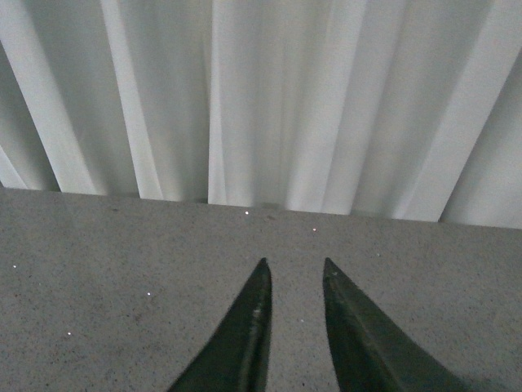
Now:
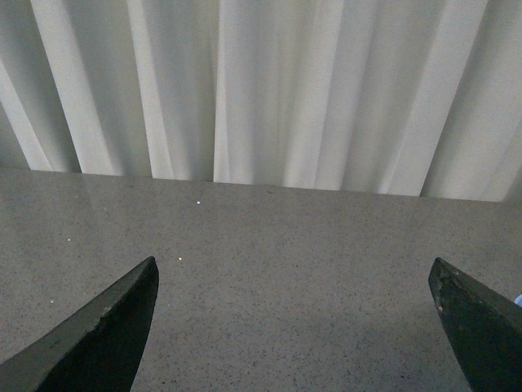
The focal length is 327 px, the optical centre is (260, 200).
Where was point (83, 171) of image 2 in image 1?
[62, 190]
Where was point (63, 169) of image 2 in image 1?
[39, 187]
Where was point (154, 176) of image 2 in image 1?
[141, 197]
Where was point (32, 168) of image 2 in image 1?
[5, 186]
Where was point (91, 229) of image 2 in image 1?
[66, 270]
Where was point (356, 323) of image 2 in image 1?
out of view
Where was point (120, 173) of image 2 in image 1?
[103, 193]
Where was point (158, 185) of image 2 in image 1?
[146, 209]
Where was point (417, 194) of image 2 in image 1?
[435, 220]
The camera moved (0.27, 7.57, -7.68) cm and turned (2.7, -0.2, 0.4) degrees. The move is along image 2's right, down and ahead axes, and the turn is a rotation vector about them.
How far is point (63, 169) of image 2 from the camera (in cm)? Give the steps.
Match in image 1: (39, 187)
Lens distortion: small
Corrected for the turn = (39, 187) rotated by (-2.7, 0.2, -0.4) degrees = (41, 204)
Disparity in y = 204 − 169 = 35 px
Pixels from centre = 204 − 200 = 4 px
Depth = (focal length × move down − pixels from centre × move ahead) ÷ disparity = (327 × 7.57 − 4 × (-7.68)) ÷ 35 = (2475.39 − (-30.72)) ÷ 35 = 2506.11 ÷ 35 = 71.6 cm
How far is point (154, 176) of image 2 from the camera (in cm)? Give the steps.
Match in image 1: (141, 197)
Lens distortion: small
Corrected for the turn = (141, 197) rotated by (-2.7, 0.2, -0.4) degrees = (142, 213)
Disparity in y = 213 − 176 = 37 px
Pixels from centre = 213 − 200 = 13 px
Depth = (focal length × move down − pixels from centre × move ahead) ÷ disparity = (327 × 7.57 − 13 × (-7.68)) ÷ 37 = (2475.39 − (-99.84)) ÷ 37 = 2575.23 ÷ 37 = 69.6 cm
